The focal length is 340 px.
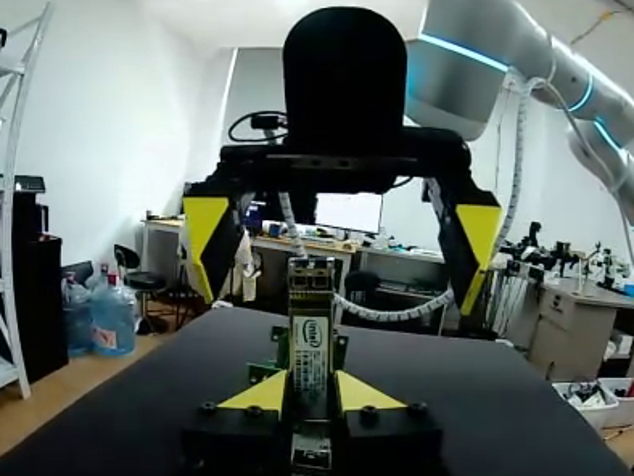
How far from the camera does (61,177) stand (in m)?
1.73

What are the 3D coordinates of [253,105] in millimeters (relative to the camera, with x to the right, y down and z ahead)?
(-630, -1332, 3169)

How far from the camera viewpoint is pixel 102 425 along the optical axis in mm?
265

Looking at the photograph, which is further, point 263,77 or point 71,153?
point 263,77

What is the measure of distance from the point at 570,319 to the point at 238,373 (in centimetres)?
185.3

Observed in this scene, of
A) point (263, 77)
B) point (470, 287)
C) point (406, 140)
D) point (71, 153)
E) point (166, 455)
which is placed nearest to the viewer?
point (470, 287)

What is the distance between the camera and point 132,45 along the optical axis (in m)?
2.09

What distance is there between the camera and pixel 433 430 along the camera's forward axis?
0.218 ft

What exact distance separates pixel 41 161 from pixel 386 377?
219.1 centimetres

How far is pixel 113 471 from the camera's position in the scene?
0.681 feet

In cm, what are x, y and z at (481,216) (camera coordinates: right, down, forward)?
(6.8, -0.9, 12.9)

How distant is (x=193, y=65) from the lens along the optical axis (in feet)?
9.79

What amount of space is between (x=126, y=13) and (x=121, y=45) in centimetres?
28.5

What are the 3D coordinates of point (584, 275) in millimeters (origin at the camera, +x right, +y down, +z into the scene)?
(2410, 319, 2329)

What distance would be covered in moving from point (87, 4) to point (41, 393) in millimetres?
2406

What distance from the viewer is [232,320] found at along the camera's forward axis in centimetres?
66.6

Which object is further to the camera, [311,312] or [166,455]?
[166,455]

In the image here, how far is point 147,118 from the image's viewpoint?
8.224ft

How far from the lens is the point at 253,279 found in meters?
2.31

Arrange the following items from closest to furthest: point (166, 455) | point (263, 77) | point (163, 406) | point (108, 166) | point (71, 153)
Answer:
point (166, 455) < point (163, 406) < point (71, 153) < point (108, 166) < point (263, 77)

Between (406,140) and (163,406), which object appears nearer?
(406,140)

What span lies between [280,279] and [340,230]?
2.188ft

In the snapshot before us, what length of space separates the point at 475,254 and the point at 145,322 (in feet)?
8.07
